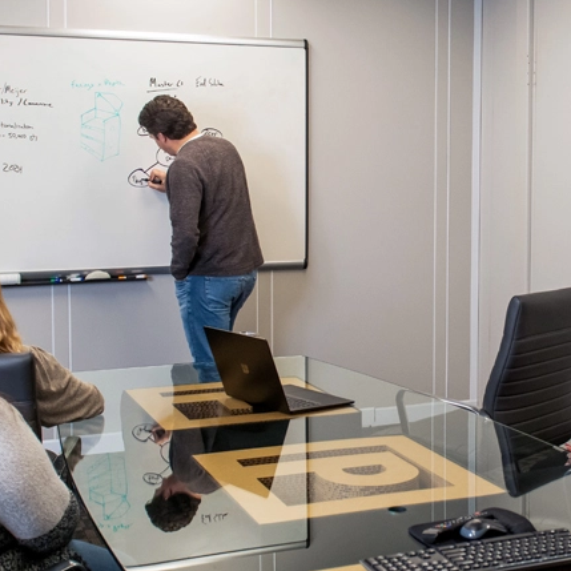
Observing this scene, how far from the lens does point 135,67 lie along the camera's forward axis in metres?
4.68

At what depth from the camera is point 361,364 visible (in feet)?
17.3

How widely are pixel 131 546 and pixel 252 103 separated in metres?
3.41

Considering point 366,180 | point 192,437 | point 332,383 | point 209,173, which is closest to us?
point 192,437

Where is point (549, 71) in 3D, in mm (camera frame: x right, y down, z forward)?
(1269, -1031, 4892)

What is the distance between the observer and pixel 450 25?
5304mm

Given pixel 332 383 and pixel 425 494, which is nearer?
pixel 425 494

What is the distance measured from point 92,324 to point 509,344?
94.5 inches

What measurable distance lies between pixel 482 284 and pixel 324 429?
3080mm

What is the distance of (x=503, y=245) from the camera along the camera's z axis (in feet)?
17.4

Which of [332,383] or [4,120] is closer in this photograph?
[332,383]

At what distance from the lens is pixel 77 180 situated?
15.2 feet

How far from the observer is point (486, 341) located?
547 centimetres

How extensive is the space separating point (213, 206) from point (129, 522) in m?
2.64

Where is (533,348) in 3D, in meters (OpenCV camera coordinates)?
(0.73, 0.18, 2.96)

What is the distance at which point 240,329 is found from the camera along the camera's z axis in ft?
16.4

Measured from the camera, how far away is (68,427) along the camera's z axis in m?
2.70

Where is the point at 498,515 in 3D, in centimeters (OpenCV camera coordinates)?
(38, 41, 179)

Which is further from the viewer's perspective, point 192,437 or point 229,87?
point 229,87

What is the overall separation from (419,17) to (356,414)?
3.05 metres

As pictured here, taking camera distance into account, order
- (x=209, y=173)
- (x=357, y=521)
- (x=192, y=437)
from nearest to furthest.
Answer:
(x=357, y=521) < (x=192, y=437) < (x=209, y=173)

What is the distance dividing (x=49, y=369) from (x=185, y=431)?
0.42 meters

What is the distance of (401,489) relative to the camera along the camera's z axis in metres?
2.04
